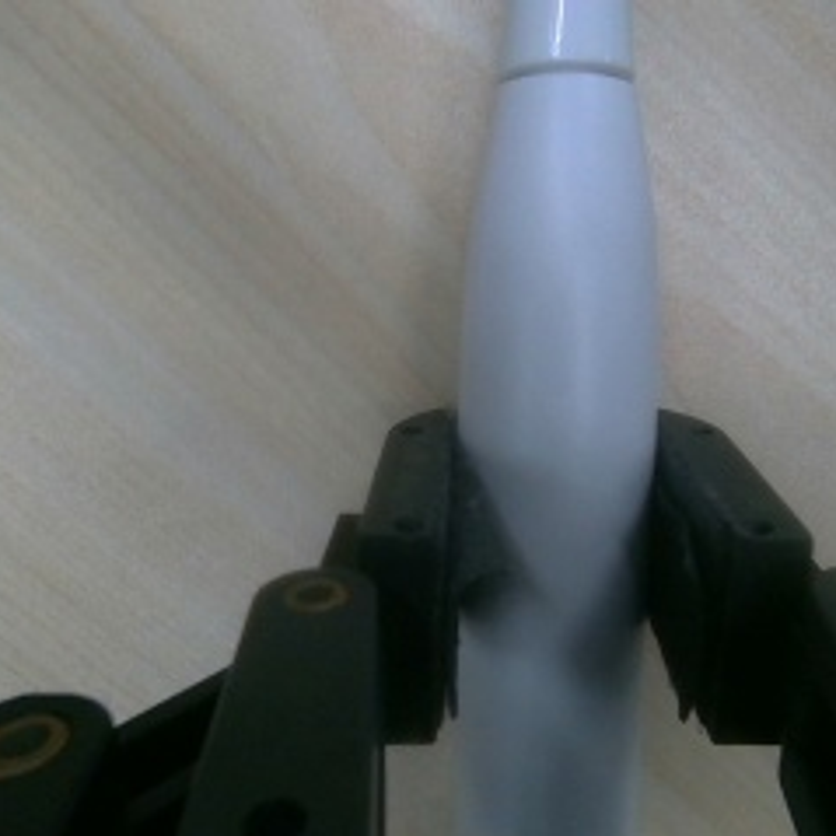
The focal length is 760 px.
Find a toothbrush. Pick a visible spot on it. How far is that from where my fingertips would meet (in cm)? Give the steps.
Where the fingertips would meet: pixel (538, 463), depth ≈ 11.2 cm
Toothbrush: pixel (557, 369), depth ≈ 8.3 cm
Ahead = object depth − fingertip depth = 8.3 − 11.2 = -2.9 cm
Right of the fingertips ≈ 0.0 cm
Down from the fingertips ≈ -1.2 cm
Total distance = √(ahead² + right² + down²) = √((-2.9)² + 0.0² + (-1.2)²) = 3.1 cm
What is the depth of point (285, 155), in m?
0.107
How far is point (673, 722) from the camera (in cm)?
12.2
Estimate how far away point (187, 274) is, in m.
0.110
